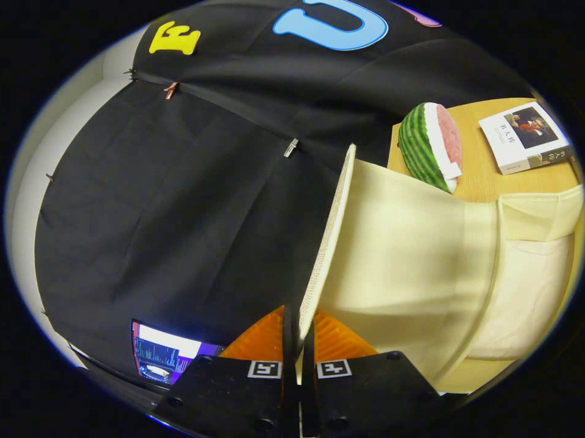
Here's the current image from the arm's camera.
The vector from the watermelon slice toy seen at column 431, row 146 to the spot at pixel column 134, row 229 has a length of 93.6cm.
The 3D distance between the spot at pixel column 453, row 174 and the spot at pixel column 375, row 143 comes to 58.9cm.
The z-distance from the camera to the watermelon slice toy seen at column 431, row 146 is 31.2cm.
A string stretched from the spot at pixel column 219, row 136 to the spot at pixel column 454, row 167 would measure 83.2cm.
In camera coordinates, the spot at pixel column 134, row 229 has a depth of 57.8cm.
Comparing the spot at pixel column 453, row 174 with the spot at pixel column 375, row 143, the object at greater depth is the spot at pixel column 375, row 143.
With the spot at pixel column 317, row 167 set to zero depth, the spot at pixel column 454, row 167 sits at -63.6cm.
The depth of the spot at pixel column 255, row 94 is 71.3cm.
